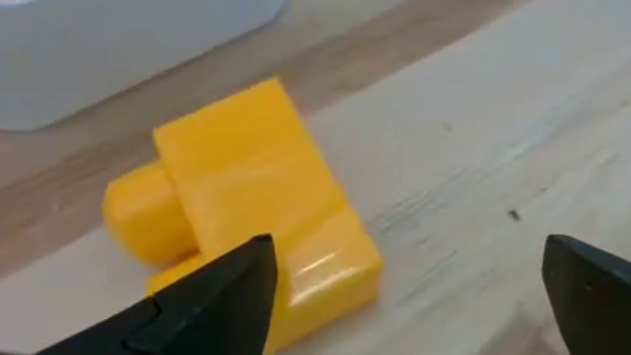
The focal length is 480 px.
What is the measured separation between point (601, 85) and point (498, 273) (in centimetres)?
8.4

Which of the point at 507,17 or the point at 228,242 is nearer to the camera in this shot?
the point at 228,242

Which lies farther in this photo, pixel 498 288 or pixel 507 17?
pixel 507 17

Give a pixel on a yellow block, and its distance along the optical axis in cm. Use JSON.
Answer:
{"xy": [243, 206], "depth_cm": 12.6}

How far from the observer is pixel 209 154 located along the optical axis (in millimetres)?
133

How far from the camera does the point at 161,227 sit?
13.3 centimetres

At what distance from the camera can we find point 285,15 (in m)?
0.192

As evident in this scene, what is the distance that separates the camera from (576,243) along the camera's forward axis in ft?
0.312

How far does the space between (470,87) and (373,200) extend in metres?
0.057

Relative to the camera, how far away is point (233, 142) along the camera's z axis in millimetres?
134

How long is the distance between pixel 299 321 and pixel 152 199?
50mm

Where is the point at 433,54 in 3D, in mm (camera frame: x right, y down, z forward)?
(45, -47, 179)

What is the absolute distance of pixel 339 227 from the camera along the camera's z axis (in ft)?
0.403

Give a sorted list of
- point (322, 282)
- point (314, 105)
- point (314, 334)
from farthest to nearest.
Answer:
point (314, 105) > point (314, 334) > point (322, 282)

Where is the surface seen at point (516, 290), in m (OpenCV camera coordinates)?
(0.061, 0.034, 0.140)

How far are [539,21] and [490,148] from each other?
6.3cm

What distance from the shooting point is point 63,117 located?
0.589 feet

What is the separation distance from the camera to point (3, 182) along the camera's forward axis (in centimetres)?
17.1
